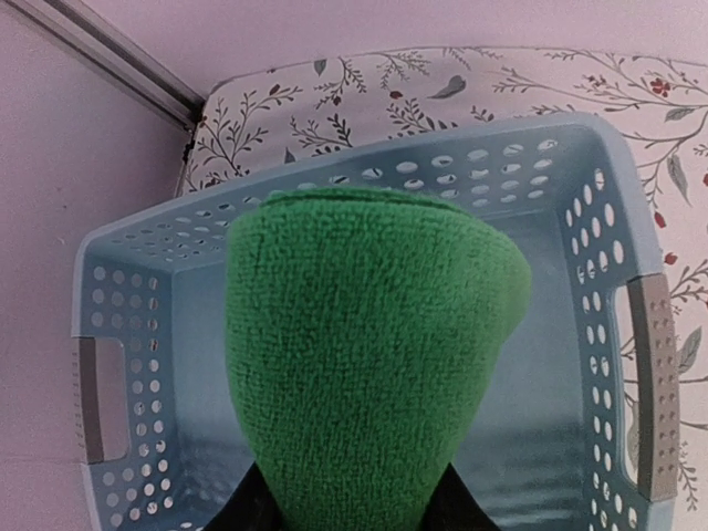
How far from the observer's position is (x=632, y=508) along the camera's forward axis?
9.6 cm

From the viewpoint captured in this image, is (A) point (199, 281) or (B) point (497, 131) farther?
(A) point (199, 281)

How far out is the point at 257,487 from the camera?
6.2 cm

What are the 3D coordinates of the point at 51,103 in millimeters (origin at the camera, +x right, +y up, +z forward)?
(-238, 125, 217)

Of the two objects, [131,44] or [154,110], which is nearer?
[131,44]

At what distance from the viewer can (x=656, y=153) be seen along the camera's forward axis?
17.3 centimetres

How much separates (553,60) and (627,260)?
17.2cm

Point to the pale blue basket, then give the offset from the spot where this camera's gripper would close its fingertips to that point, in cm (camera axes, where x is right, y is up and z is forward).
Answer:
(620, 221), offset (9.7, 6.6, 1.8)

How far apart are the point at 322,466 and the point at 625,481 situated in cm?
13.7

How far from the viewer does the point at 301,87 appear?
27.2 cm

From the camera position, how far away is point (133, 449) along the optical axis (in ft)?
0.651

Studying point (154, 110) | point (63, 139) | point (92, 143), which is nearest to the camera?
point (63, 139)

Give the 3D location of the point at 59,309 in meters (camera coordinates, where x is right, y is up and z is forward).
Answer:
(-0.239, -0.040, 0.244)

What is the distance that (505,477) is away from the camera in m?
0.168

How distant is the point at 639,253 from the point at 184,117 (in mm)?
378

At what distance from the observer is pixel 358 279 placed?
58 mm

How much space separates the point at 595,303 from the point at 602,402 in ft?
0.151

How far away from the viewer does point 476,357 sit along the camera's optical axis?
2.56 inches
